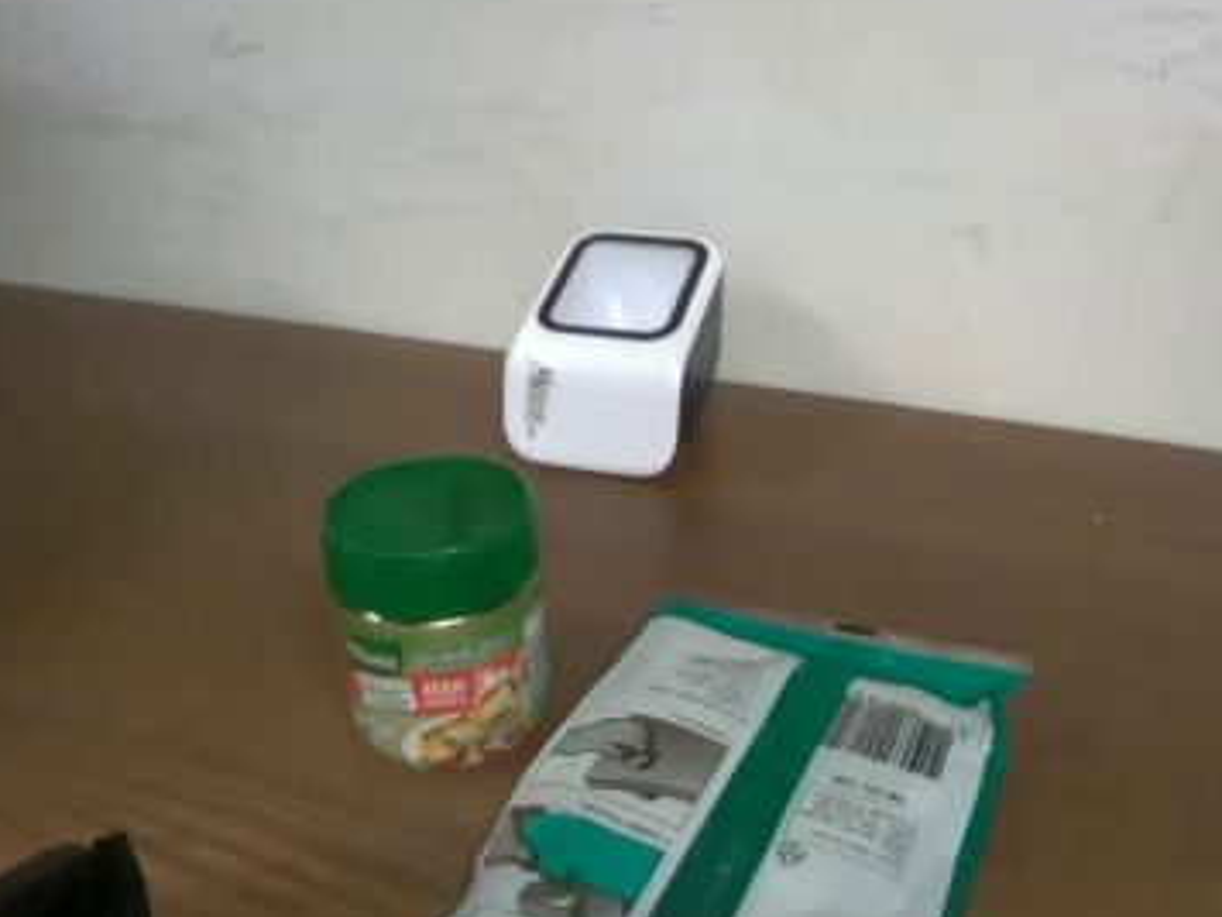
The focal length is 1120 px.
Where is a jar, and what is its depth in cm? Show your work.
Location: (427, 523)
Endpoints: (420, 460), (458, 763)
Size in the image = sqrt((458 - 420)^2 + (763 - 460)^2) = 305 px
Real size: about 9.8 cm
Depth = focal length * real size / size in the image = 1120 * 9.8 / 305 = 36.0 cm
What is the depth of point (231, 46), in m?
0.68
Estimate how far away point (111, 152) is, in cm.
74.9
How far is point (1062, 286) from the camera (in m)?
0.57
